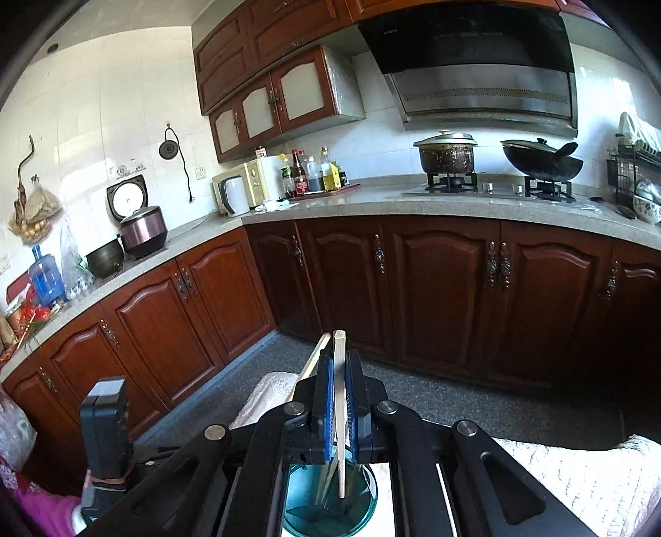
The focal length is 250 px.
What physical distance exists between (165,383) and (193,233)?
2.577ft

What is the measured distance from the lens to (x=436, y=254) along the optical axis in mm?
776

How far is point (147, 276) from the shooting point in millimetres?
903

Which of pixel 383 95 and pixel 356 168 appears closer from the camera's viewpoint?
pixel 383 95

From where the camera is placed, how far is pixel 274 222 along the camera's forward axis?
1.132 m

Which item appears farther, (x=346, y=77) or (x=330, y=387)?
(x=346, y=77)

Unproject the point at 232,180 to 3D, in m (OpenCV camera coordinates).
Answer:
(-0.557, -0.632, 1.245)

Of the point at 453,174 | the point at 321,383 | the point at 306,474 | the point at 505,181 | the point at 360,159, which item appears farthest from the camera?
the point at 360,159

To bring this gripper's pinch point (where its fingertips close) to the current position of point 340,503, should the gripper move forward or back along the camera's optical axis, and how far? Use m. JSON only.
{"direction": "forward", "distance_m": 0.096}

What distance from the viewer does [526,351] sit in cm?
70.7

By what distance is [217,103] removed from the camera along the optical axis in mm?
1236

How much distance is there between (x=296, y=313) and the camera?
1.387m

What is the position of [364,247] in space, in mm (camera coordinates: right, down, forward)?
(119, -171, 925)

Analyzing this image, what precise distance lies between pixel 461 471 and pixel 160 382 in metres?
1.355

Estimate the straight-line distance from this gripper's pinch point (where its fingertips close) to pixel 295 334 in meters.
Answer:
1.417

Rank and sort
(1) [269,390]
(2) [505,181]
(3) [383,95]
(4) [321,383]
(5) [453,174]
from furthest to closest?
(3) [383,95]
(2) [505,181]
(5) [453,174]
(1) [269,390]
(4) [321,383]

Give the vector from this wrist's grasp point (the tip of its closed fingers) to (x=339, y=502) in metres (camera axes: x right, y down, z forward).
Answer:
(0.007, 0.210, 0.099)

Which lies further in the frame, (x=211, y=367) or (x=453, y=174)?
(x=211, y=367)

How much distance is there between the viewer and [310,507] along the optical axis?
0.745 feet

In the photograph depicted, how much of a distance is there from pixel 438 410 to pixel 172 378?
1.254 metres

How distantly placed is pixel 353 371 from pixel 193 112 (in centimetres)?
205.2

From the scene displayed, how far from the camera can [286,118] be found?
110.8 centimetres

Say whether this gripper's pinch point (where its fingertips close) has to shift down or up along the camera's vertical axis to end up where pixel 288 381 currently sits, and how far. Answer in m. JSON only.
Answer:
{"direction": "down", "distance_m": 0.137}

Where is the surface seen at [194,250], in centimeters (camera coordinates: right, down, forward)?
(-65.8, -21.0, 107.8)

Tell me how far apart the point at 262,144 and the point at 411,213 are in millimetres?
1144

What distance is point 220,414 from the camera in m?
1.094

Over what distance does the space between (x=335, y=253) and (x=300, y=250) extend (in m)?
0.189
